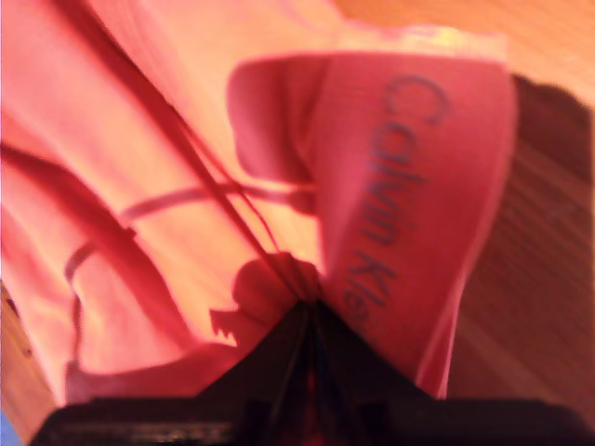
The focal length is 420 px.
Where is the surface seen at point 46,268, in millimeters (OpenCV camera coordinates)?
(-99, 17, 165)

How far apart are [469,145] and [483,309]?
0.148 ft

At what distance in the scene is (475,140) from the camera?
0.362ft

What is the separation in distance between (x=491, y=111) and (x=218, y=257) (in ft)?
0.30

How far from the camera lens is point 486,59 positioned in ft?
0.37

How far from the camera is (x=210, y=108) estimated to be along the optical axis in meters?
0.13

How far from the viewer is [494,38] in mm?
114

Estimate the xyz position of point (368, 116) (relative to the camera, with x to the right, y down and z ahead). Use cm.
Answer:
(1.8, -2.9, 11.5)

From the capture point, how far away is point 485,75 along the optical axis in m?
0.11

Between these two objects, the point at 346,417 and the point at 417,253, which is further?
the point at 417,253

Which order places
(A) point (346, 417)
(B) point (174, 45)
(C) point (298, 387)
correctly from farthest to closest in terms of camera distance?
(B) point (174, 45) → (C) point (298, 387) → (A) point (346, 417)

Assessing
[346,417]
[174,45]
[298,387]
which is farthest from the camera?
[174,45]

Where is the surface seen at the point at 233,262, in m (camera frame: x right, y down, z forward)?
(-0.022, 0.013, 0.136)

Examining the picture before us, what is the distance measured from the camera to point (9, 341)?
0.19 metres

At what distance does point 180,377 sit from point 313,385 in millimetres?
58

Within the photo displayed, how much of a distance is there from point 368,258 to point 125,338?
0.320 feet

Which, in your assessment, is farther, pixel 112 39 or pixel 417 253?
pixel 112 39

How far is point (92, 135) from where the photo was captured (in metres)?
0.15

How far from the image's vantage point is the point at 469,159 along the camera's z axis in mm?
111

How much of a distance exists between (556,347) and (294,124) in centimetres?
9.3

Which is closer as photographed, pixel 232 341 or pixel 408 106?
pixel 408 106

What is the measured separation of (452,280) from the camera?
11.5 cm

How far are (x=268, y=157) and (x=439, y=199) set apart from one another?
0.05 metres
